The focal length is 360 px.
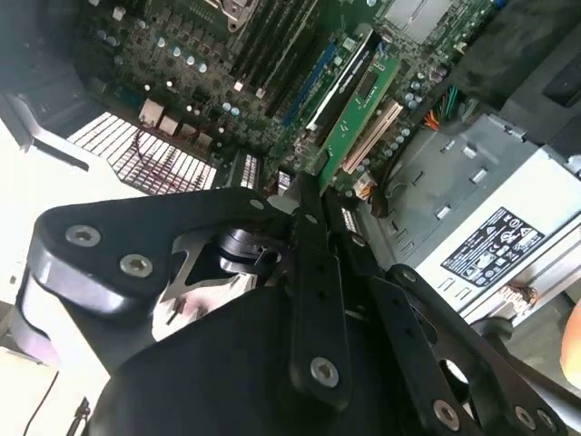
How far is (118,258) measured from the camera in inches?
2.92

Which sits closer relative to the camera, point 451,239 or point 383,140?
point 451,239

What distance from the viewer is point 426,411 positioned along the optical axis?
2.61 inches

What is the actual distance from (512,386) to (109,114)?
345 millimetres

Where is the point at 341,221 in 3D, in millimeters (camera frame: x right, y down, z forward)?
(21, 2, 141)

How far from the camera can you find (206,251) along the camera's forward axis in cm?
10.9

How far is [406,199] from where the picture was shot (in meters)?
0.344

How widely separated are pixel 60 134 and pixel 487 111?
12.88 inches

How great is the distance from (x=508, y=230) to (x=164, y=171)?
276 mm

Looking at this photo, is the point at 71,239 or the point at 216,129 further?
the point at 216,129

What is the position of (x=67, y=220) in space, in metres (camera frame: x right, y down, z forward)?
(-0.047, 0.001, 0.076)

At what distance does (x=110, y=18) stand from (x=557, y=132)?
36.3 centimetres

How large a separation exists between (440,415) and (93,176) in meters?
0.252

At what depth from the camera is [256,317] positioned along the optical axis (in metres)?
0.081

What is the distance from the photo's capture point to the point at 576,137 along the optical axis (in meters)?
0.228

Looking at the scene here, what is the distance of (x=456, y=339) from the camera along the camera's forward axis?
0.103 m

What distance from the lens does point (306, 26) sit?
0.324 m

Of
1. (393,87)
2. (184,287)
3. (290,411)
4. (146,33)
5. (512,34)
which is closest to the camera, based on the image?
(290,411)

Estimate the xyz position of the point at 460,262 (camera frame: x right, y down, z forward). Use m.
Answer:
(0.136, 0.037, 0.284)

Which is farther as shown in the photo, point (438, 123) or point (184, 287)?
point (438, 123)

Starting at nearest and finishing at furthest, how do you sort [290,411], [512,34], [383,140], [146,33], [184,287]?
[290,411] → [184,287] → [512,34] → [146,33] → [383,140]

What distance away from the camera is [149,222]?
0.087m

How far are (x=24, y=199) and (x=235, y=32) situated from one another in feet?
1.067
